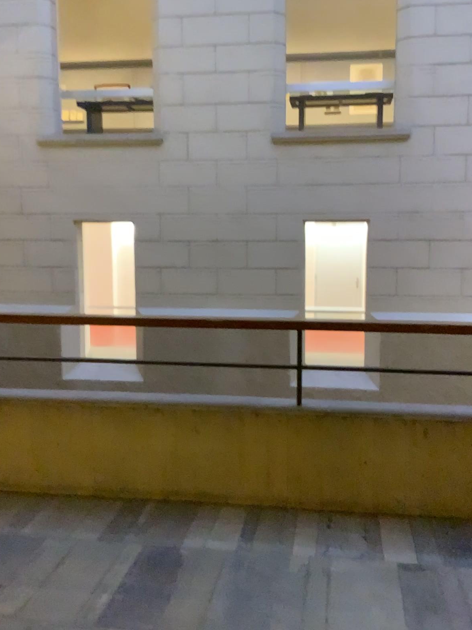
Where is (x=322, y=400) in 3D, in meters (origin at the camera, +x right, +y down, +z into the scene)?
(0.43, 0.42, 3.18)

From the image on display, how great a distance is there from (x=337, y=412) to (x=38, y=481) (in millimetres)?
1624

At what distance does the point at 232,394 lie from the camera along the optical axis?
10.6 feet

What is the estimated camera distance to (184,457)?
3.30 m

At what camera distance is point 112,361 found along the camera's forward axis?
135 inches

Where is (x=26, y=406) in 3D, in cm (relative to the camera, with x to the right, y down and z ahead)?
(-111, 48, 342)

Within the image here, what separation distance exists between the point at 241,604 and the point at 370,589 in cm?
50

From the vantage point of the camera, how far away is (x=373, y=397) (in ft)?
10.4

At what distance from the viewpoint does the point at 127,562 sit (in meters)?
2.70

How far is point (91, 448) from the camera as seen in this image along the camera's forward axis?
338 cm

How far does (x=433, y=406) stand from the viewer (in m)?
3.09

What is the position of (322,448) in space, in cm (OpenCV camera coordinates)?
(43, 66, 319)

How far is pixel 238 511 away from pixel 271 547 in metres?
0.38

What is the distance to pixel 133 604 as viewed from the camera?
2.40 metres

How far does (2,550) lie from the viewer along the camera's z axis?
2806 millimetres
